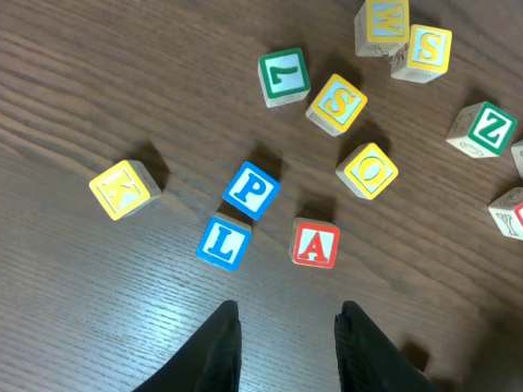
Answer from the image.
Tell me how wide the blue-lettered cube at (253, 190) is. [cm]
3.0 centimetres
